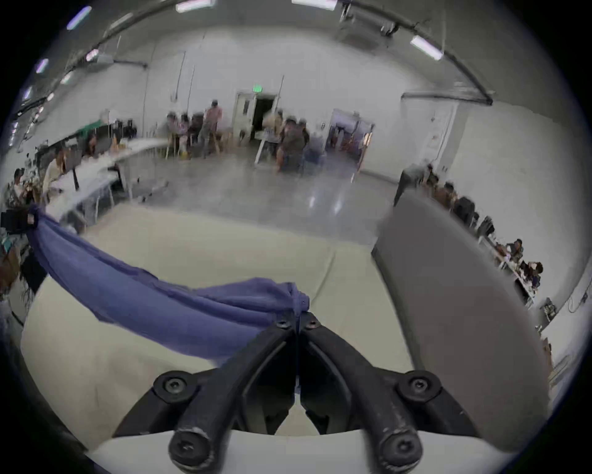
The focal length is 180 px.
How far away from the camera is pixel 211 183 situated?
2.62 m

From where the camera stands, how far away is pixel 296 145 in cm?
331.0

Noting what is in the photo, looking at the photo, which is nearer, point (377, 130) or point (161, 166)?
point (161, 166)

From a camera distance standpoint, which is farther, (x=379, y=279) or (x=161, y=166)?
(x=161, y=166)

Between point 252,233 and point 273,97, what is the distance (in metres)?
6.08

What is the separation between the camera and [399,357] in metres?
0.53

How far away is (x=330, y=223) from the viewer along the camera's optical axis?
2.40 meters

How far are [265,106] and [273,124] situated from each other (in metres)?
1.30

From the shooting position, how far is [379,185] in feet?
17.63

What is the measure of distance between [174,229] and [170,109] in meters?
7.42

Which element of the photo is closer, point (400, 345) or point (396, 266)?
point (400, 345)

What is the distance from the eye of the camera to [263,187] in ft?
9.37

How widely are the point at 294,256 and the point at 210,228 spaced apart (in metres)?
0.51

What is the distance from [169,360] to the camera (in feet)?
1.20

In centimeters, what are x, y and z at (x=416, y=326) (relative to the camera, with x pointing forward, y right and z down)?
(57.4, 51.7, 38.4)

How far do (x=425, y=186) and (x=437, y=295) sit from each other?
3302 mm

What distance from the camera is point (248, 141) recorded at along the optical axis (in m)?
5.58

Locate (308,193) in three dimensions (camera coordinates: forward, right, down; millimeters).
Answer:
(3119, 223, -806)

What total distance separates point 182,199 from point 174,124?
2898 mm

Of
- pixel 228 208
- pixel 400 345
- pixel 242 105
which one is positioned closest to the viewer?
pixel 400 345

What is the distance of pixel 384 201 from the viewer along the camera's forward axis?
4.03 meters

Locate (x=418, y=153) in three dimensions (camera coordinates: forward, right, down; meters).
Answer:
(5.544, 5.049, -3.456)

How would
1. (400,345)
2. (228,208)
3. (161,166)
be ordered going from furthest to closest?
(161,166)
(228,208)
(400,345)
